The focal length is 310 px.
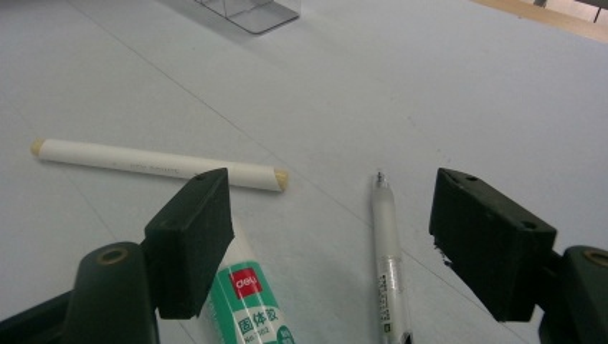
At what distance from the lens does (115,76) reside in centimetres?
23.4

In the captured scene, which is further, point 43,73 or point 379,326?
point 43,73

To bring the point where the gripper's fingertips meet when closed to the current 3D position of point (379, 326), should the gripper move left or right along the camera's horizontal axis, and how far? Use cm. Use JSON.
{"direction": "right", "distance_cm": 2.3}

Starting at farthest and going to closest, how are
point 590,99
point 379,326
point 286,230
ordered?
point 590,99 → point 286,230 → point 379,326

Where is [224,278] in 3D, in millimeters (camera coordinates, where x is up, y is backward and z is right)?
(-40, -116, -29)

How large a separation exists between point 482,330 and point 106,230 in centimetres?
18.1

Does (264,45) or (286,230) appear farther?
(264,45)

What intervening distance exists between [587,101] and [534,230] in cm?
24.1

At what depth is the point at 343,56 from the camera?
0.257 meters

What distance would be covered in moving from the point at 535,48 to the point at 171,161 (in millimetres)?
313

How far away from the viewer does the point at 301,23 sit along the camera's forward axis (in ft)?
0.948

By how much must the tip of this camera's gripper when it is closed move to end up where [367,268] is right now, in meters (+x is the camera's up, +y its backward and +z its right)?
(-0.037, -0.035, 0.022)

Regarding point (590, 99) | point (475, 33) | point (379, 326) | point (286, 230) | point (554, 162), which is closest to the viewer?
point (379, 326)

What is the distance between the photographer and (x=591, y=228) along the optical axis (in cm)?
16.5

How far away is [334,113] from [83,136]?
0.162 meters

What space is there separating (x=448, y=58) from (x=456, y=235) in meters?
0.222

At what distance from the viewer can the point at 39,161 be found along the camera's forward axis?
0.181 m

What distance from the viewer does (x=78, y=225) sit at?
156mm

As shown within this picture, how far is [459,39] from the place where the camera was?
0.278 meters

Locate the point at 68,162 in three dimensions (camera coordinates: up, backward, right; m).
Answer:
(0.006, -0.176, -0.134)

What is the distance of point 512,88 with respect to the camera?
23.7 centimetres

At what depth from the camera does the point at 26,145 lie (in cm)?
18.9

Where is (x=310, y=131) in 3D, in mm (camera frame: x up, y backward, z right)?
(27, -202, 5)

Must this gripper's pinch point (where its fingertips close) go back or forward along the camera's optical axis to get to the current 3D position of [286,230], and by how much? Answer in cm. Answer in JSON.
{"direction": "forward", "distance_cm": 4.6}

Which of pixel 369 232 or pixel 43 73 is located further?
pixel 43 73

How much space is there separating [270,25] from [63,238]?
0.764 ft

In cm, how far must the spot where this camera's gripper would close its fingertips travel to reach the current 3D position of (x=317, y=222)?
5.2
